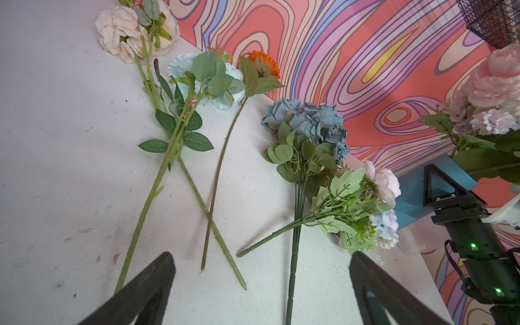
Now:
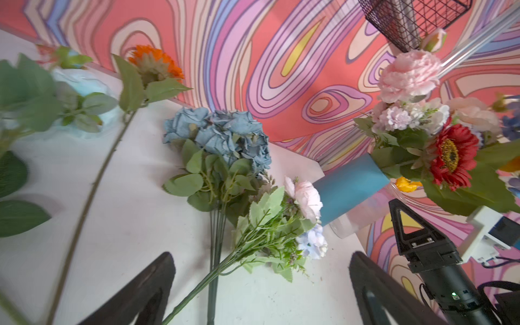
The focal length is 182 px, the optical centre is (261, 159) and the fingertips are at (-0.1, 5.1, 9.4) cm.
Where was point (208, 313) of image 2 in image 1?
[293, 248]
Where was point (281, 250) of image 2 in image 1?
[355, 222]
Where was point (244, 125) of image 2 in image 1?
[330, 116]
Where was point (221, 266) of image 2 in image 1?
[305, 218]
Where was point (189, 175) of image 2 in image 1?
[286, 145]
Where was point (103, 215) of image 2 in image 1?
[230, 159]
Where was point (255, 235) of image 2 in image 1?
[334, 203]
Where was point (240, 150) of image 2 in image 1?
[322, 137]
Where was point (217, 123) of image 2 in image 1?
[308, 112]
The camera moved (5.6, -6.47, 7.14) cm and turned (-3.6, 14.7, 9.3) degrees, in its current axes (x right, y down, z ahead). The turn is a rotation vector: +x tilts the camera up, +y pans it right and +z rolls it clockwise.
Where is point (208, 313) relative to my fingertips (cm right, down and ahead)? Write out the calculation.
In image 1: (293, 248)
Lens distortion: small
Corrected for the turn = (293, 248) rotated by (3.6, -14.7, -9.3) degrees = (258, 230)
Parallax in y = 230 - 313 = -83 px
Pixels from centre = 230 - 159 = 71 px
Depth = (focal length * move down - pixels from centre * move ahead) / parallax = (182 * (-6.47) - 71 * 7.14) / (-83) = (-1177.54 - 506.94) / (-83) = -1684.48 / (-83) = 20.3 cm
Right of the camera: about -5.9 cm
Down from the camera: about 16.0 cm
Offset = (right, down, depth) - fingertips = (-5.9, 16.0, 20.3) - (-0.1, 5.1, 9.4) = (-5.8, 10.9, 10.9) cm
If I closed now, would that point be between the fingertips? no
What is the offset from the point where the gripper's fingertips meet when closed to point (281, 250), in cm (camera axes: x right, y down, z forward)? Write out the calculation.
In image 1: (355, 222)
Lens distortion: small
Corrected for the turn = (355, 222) rotated by (3.6, -14.7, -9.3) degrees = (308, 194)
Parallax in y = 194 - 250 = -56 px
Pixels from centre = 194 - 159 = 35 px
Depth = (focal length * move down - pixels from centre * move ahead) / parallax = (182 * (-6.47) - 35 * 7.14) / (-56) = (-1177.54 - 249.9) / (-56) = -1427.44 / (-56) = 25.5 cm
Right of the camera: about 2.8 cm
Down from the camera: about 11.9 cm
Offset = (right, down, depth) - fingertips = (2.8, 11.9, 25.5) - (-0.1, 5.1, 9.4) = (2.9, 6.8, 16.1) cm
If I closed now, would that point be between the fingertips? no
